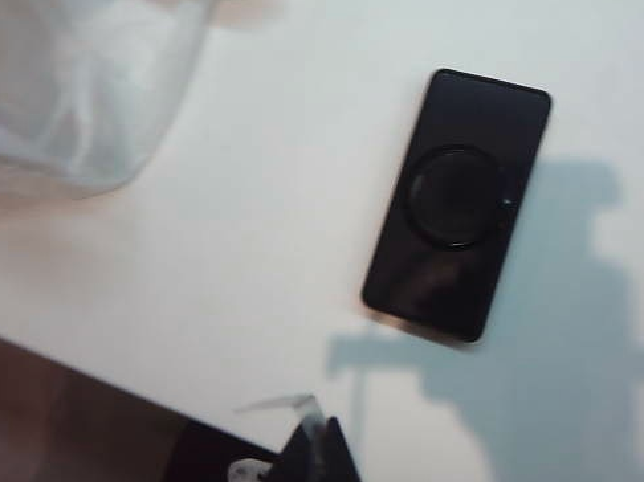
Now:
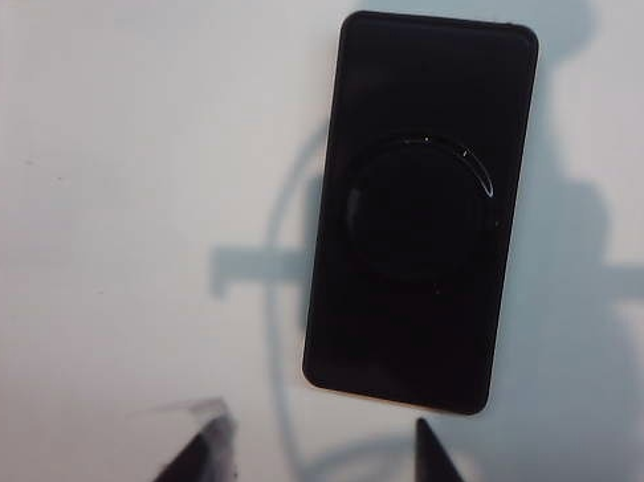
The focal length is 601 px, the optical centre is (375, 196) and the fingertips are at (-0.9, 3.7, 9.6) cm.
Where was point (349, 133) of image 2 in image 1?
[423, 140]
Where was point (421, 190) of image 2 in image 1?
[463, 181]
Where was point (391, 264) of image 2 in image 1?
[435, 225]
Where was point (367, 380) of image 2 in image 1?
[402, 305]
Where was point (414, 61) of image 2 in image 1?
[472, 102]
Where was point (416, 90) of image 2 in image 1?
[470, 119]
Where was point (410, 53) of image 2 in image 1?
[470, 97]
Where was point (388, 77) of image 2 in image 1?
[454, 109]
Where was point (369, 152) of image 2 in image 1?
[434, 153]
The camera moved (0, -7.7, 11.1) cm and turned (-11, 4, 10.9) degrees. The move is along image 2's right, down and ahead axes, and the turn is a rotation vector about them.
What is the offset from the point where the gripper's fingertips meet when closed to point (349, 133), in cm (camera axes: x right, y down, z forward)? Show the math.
In image 1: (423, 140)
Lens distortion: small
With the camera's turn undone = (423, 140) rotated by (11, -4, -10.9) degrees = (359, 16)
Disparity in y = 16 - 133 = -117 px
Pixels from centre = 16 - 196 = -180 px
Depth = (focal length × move down - pixels from centre × move ahead) / disparity = (601 × (-7.7) - (-180) × 11.1) / (-117) = (-4627.7 - (-1998)) / (-117) = -2629.7 / (-117) = 22.5 cm
Right of the camera = (x - centre x) × depth / focal length = (349 - 375) × 22.5 / 601 = -1.0 cm
Down from the camera = (y - centre y) × depth / focal length = (133 - 196) × 22.5 / 601 = -2.4 cm
Offset = (right, down, depth) - fingertips = (-1.0, -2.4, 22.5) - (-0.9, 3.7, 9.6) = (-0.1, -6.1, 12.9) cm
Between the fingers? no
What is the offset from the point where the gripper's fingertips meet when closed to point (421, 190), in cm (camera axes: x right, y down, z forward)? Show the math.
In image 1: (463, 181)
Lens distortion: small
With the camera's turn undone = (463, 181) rotated by (11, -4, -10.9) degrees = (407, 52)
Disparity in y = 52 - 190 = -138 px
Pixels from centre = 52 - 196 = -144 px
Depth = (focal length × move down - pixels from centre × move ahead) / disparity = (601 × (-7.7) - (-144) × 11.1) / (-138) = (-4627.7 - (-1598.4)) / (-138) = -3029.3 / (-138) = 22.0 cm
Right of the camera = (x - centre x) × depth / focal length = (421 - 375) × 22.0 / 601 = 1.7 cm
Down from the camera = (y - centre y) × depth / focal length = (190 - 196) × 22.0 / 601 = -0.2 cm
Offset = (right, down, depth) - fingertips = (1.7, -0.2, 22.0) - (-0.9, 3.7, 9.6) = (2.6, -3.9, 12.4) cm
Between the fingers? no
